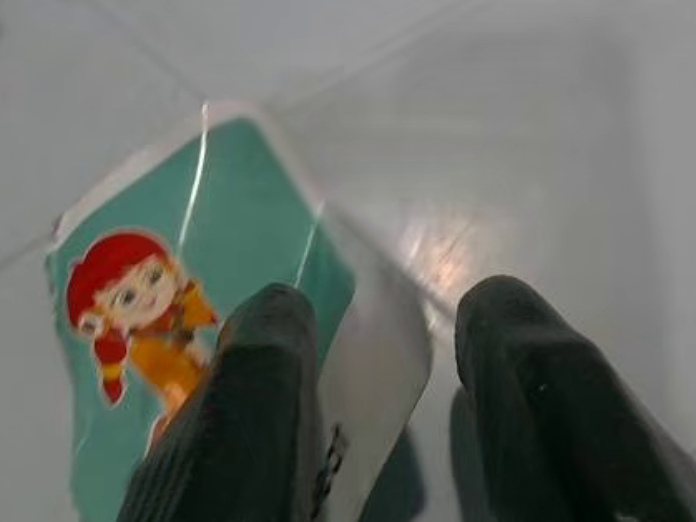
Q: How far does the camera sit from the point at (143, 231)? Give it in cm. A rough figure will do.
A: Approximately 12 cm.
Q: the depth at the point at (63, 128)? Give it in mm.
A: Approximately 156 mm.
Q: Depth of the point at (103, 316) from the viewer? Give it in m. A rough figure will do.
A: Approximately 0.12 m.
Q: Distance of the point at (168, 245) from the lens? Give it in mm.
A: Approximately 122 mm.
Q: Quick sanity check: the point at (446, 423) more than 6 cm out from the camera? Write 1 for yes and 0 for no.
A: 1
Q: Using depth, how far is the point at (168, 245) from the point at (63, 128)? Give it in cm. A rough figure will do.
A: Approximately 6 cm.
